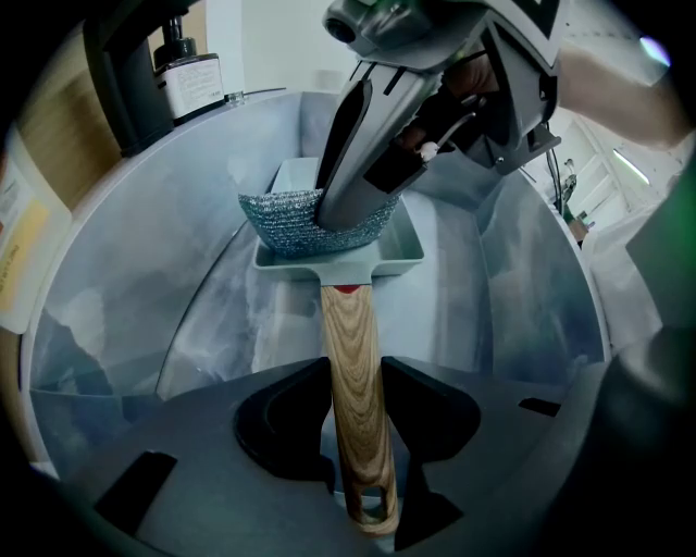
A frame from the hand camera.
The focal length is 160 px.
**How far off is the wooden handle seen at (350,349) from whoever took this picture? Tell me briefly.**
The wooden handle seen at (350,349) sits about 9.8 centimetres away.

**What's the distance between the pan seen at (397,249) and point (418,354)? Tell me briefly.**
It comes to 11.6 centimetres.

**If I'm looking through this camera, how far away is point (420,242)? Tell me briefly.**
Depth: 15.6 centimetres.

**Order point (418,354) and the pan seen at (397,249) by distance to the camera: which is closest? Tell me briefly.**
It looks like point (418,354) is nearer.

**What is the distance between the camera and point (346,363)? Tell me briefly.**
Roughly 9.4 centimetres.

